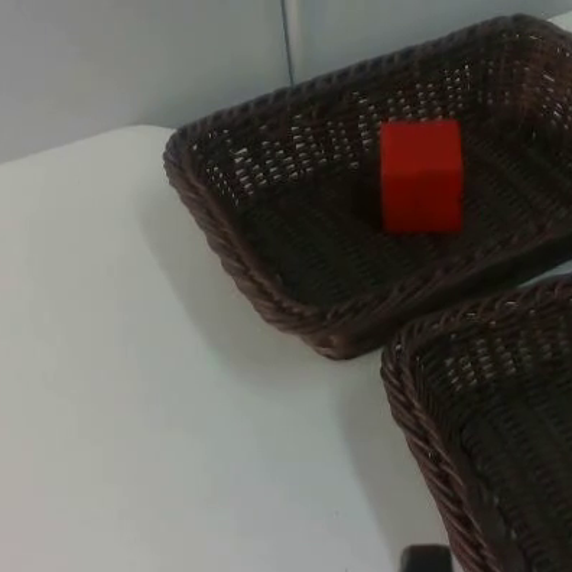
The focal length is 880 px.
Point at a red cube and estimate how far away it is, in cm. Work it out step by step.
Location: (421, 176)
Opposite edges: (421, 122), (421, 231)
Size in the image = 231 − 122 = 109 px
Actual size ≈ 6.7 cm
Distance from the camera = focal length × actual size / size in the image = 880 × 6.7 / 109 = 54.1 cm
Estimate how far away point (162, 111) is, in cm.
66.4
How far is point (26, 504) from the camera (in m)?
0.470
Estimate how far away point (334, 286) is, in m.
0.538
